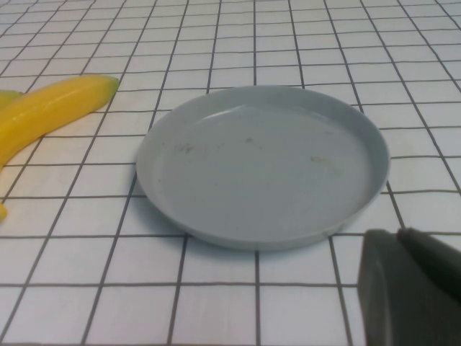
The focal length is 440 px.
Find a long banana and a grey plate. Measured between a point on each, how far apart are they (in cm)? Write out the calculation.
Long banana: at (45, 109), depth ≈ 38.1 cm
Grey plate: at (253, 167), depth ≈ 34.4 cm
Offset across the image ≈ 18.5 cm
Depth offset = 38.1 − 34.4 = 3.7 cm
Straight-line distance = √(offset across the image² + depth offset²) = √(18.5² + 3.7²) = 18.9 cm
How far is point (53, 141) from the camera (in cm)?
39.0
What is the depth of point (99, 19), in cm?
60.0
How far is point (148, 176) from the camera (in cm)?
33.1
